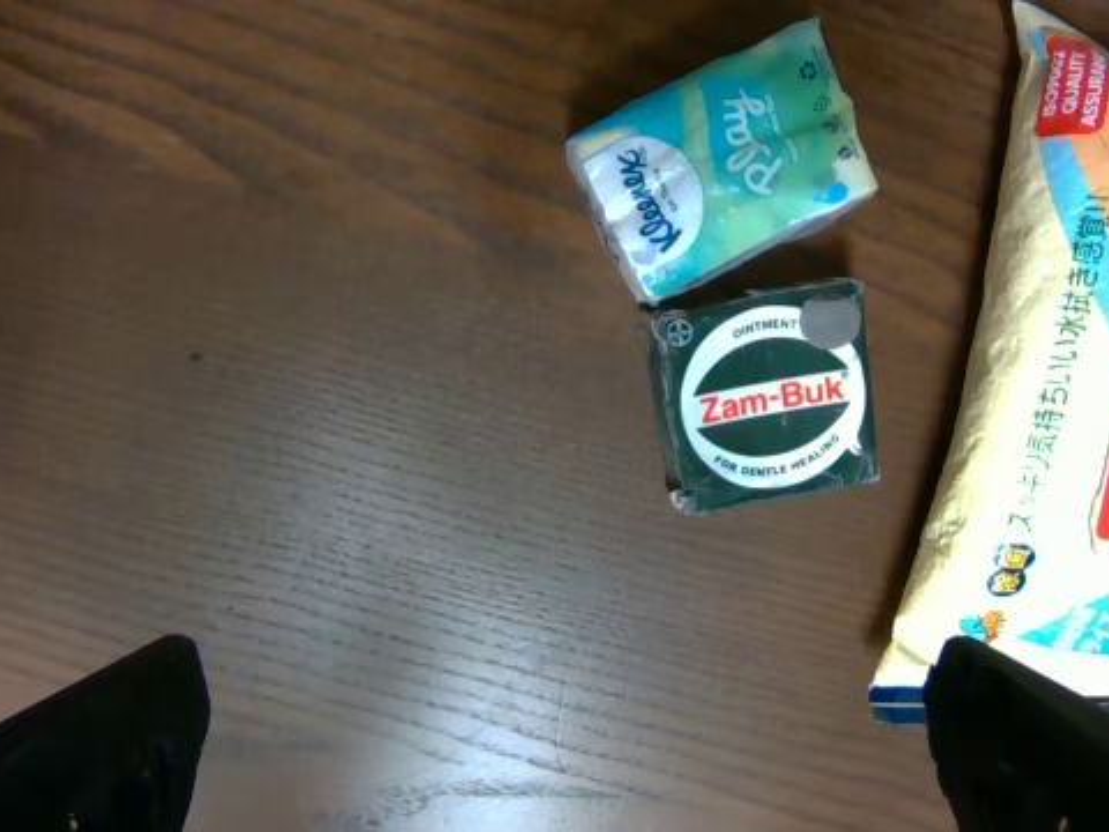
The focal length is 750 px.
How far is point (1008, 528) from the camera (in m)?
0.220
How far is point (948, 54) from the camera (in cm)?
23.0
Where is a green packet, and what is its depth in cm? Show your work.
Location: (722, 165)
Edge pixels: (599, 223), (850, 106)
Apparent span = sqrt((850 - 599)^2 + (223 - 106)^2) = 277 px
Physical span ≈ 7.6 cm
Distance from the camera = focal length * physical span / apparent span = 750 * 7.6 / 277 = 20.6 cm
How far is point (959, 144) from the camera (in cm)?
23.6
